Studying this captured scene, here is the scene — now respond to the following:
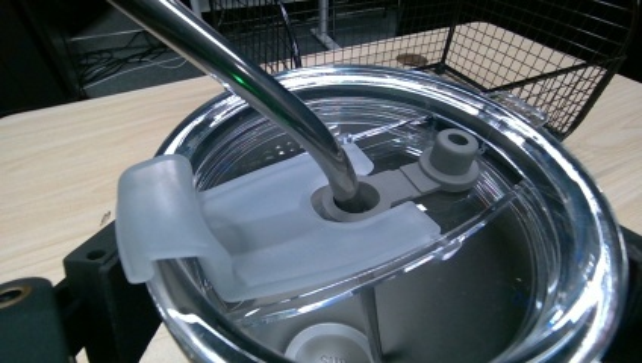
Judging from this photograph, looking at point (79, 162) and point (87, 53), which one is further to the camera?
point (87, 53)

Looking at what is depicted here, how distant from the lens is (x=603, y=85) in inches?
12.40

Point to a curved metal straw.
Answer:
(250, 83)

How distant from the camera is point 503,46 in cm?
58.2

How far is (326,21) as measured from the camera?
209.0cm

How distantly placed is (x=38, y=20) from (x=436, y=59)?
1.524 meters

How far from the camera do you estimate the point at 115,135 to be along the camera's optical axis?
361mm

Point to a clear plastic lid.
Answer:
(394, 197)

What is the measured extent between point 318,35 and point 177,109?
192.7 cm

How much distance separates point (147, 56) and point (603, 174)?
2.233 metres

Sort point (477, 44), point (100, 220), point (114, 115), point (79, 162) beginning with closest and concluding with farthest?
1. point (100, 220)
2. point (79, 162)
3. point (114, 115)
4. point (477, 44)

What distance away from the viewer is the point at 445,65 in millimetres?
476

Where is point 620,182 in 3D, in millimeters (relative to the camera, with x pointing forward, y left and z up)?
(321, -297, -1)

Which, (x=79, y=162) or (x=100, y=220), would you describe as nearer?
(x=100, y=220)

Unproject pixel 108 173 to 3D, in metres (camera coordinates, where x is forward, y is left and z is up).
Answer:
(0.316, 0.205, 0.007)

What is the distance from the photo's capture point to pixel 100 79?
1755 millimetres

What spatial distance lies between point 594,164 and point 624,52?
0.109 metres

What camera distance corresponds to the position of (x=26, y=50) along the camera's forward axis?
4.108 ft

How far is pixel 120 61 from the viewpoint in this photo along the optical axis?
1915 millimetres
